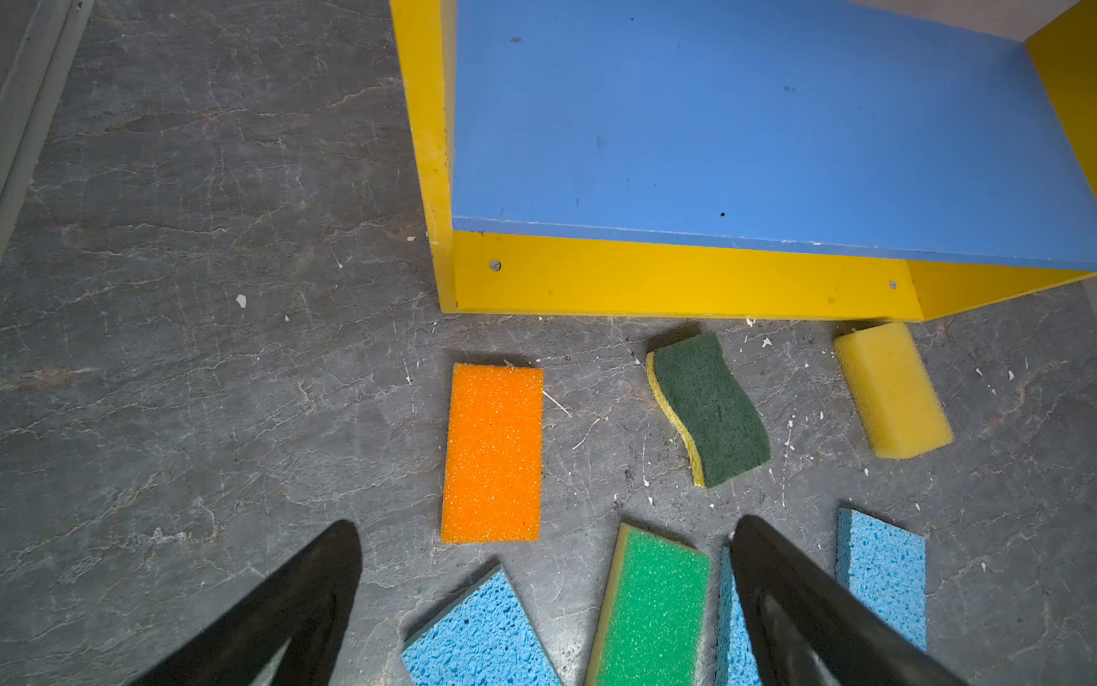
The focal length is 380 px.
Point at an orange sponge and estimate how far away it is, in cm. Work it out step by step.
Pixel: (493, 451)
Opposite edges: (447, 453), (541, 457)
Size in the image = sqrt((541 - 447)^2 + (457 - 453)^2) = 94 px
Real size: about 6.8 cm
Distance from the camera = focal length * real size / size in the image = 380 * 6.8 / 94 = 27.5 cm
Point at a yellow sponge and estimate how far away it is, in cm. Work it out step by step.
Pixel: (897, 401)
Opposite edges: (856, 405), (928, 377)
Size in the image = sqrt((928 - 856)^2 + (405 - 377)^2) = 77 px
Real size: about 7.0 cm
Distance from the camera = focal length * real size / size in the image = 380 * 7.0 / 77 = 34.5 cm
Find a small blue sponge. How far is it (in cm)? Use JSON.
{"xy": [477, 644], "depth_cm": 25.2}
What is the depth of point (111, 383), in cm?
26.0
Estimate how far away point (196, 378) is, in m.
0.270
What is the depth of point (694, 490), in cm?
32.1
